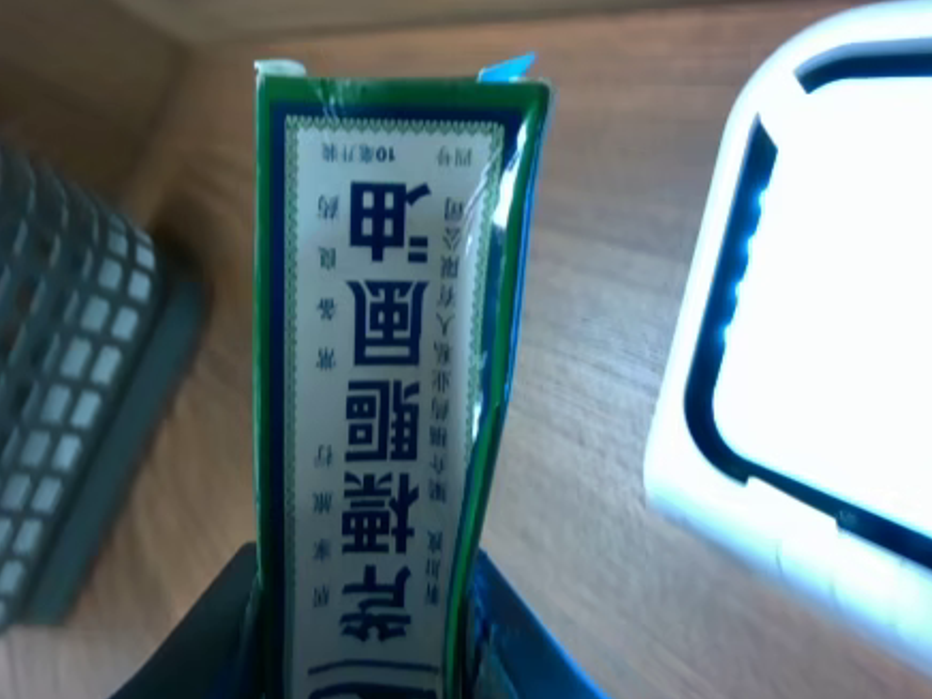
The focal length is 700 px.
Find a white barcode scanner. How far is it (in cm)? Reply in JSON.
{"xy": [886, 347], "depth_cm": 11.7}
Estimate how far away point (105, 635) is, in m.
0.476
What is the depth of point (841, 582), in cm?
12.3
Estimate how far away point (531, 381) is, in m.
0.268
